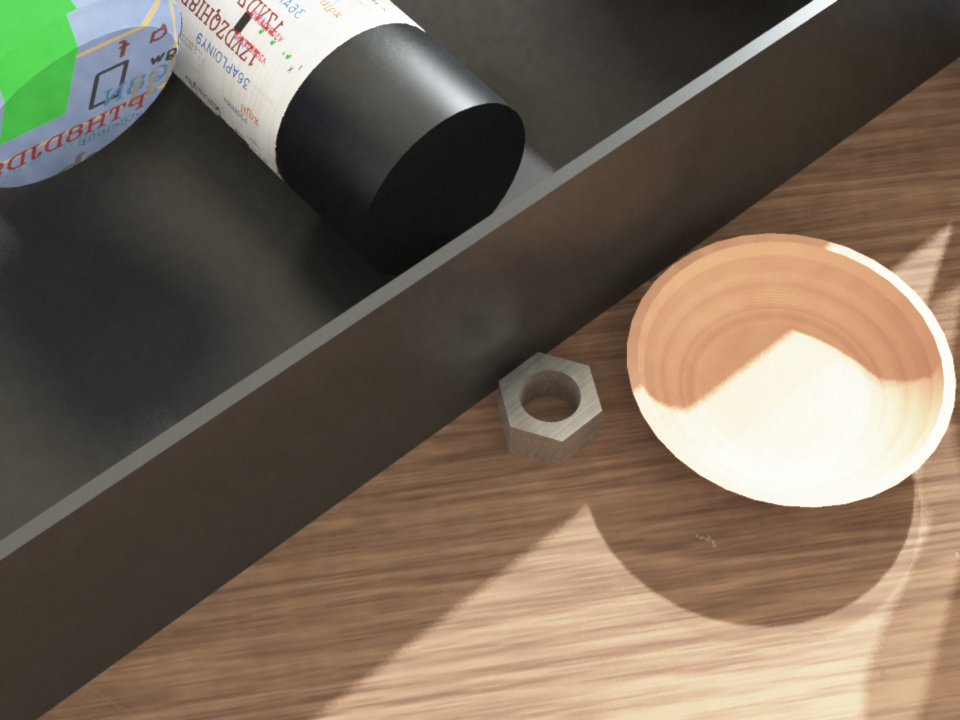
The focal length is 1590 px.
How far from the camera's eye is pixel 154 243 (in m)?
0.477

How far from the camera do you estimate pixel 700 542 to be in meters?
0.427

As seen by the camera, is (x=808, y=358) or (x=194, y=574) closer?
(x=194, y=574)

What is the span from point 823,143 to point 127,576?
9.97 inches

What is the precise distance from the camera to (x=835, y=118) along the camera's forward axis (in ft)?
1.607

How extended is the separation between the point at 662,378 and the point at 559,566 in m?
0.062

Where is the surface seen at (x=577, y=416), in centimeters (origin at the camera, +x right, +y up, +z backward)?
(2.6, -1.5, -43.2)

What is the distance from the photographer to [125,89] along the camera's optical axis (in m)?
0.428

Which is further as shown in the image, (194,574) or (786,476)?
(786,476)

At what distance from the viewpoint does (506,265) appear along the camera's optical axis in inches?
16.02

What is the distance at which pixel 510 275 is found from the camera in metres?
0.412

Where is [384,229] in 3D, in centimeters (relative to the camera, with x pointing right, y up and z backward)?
(-2.6, 3.6, -44.2)

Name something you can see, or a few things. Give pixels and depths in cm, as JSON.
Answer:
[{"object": "bowl", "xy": [791, 370], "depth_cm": 45.3}]

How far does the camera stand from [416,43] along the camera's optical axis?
44.6 centimetres

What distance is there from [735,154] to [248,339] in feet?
0.491

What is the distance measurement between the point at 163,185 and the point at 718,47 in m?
0.186

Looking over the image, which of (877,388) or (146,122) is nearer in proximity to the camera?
(877,388)

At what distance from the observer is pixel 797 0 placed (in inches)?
21.12
